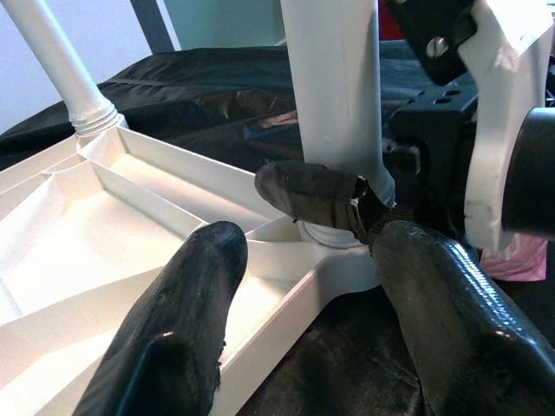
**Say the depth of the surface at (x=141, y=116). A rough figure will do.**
37 centimetres

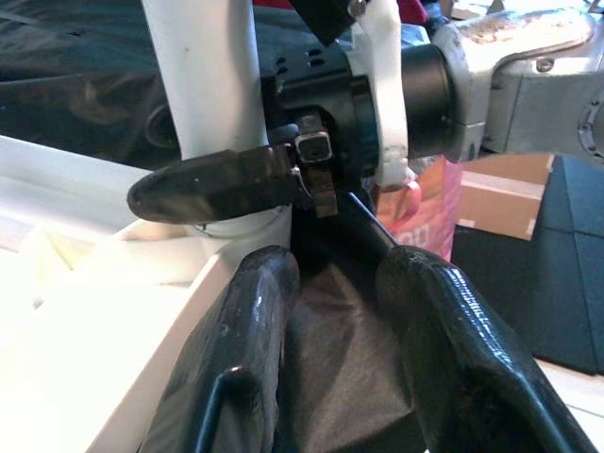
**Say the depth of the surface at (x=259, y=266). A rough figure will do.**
8 centimetres

